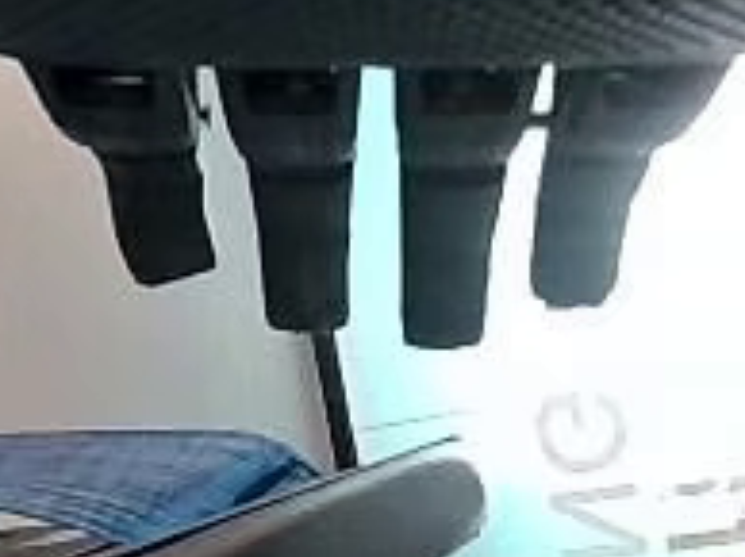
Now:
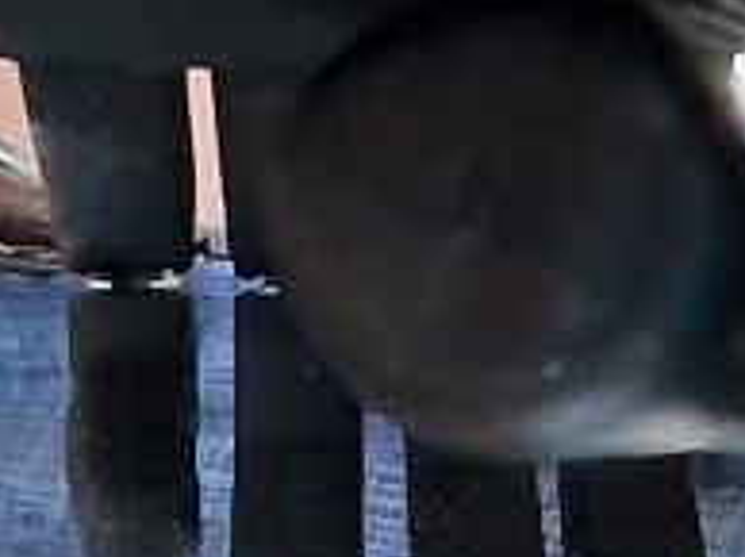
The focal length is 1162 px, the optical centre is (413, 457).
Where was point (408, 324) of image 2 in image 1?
moved
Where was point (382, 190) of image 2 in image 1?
moved
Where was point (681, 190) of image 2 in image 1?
moved
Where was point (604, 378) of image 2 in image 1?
moved
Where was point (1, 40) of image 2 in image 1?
on the gripper
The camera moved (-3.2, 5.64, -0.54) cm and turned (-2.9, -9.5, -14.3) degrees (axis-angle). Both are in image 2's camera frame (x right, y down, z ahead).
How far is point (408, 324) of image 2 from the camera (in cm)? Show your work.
In image 1: it moved, so can't triangulate
Estimated depth ≈ 7.7 cm
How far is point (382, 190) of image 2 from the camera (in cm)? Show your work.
In image 1: it moved, so can't triangulate
Estimated depth ≈ 7.7 cm
